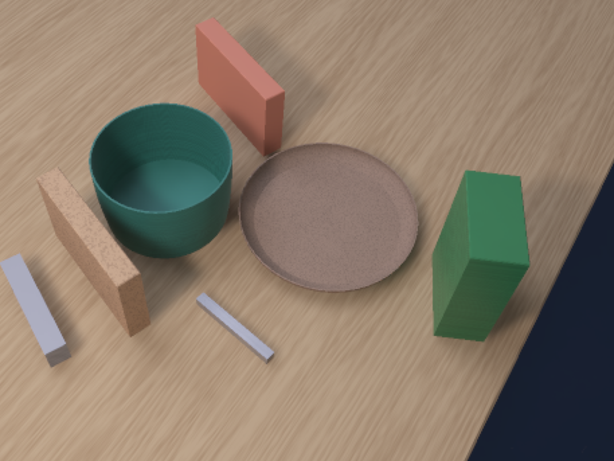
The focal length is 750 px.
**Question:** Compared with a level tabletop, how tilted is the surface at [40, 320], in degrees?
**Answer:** 0°

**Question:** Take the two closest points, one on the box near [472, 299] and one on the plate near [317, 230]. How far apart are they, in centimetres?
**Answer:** 1.8 centimetres

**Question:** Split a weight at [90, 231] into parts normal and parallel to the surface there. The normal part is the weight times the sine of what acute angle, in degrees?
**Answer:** 90°

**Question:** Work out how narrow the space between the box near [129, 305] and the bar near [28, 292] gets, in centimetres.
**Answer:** 3.5 centimetres

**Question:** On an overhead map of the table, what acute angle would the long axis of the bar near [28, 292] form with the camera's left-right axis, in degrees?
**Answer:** 56°

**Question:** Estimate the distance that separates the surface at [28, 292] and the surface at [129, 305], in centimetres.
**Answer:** 9.0 centimetres

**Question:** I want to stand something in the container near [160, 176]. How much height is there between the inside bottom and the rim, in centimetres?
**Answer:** 7.1 centimetres

